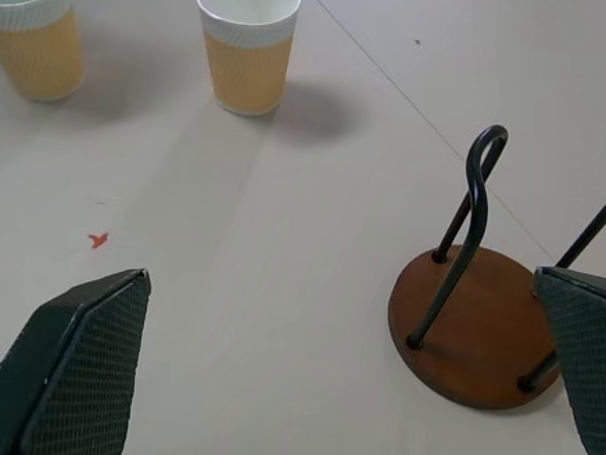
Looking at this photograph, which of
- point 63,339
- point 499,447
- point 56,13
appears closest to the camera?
point 63,339

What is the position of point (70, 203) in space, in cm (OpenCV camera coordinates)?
(-15.4, -1.6, 35.9)

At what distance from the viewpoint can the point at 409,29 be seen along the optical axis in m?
0.531

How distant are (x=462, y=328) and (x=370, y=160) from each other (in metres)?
0.148

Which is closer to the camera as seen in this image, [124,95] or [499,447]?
[499,447]

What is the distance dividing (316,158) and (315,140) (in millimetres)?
19

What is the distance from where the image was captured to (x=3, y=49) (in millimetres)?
370

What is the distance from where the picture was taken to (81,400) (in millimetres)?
70

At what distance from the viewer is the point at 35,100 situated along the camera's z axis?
417 mm

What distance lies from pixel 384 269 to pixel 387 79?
19.8 cm

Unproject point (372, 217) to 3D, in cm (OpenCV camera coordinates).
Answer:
(4.8, -0.7, 38.1)

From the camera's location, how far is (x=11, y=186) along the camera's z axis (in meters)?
0.363

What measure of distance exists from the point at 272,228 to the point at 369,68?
200 mm

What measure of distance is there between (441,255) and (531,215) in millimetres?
94

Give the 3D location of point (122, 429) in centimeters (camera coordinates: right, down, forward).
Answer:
(-2.9, 3.3, 8.7)

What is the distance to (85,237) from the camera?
344 millimetres

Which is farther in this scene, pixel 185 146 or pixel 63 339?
pixel 185 146

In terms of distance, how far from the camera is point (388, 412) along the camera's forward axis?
29.9 cm

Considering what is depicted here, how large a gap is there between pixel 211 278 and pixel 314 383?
9.0cm

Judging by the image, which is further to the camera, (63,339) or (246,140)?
(246,140)

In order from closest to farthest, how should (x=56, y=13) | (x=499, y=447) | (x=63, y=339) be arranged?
(x=63, y=339) → (x=499, y=447) → (x=56, y=13)

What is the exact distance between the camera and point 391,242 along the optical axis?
36.9 cm

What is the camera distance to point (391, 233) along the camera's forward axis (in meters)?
0.374
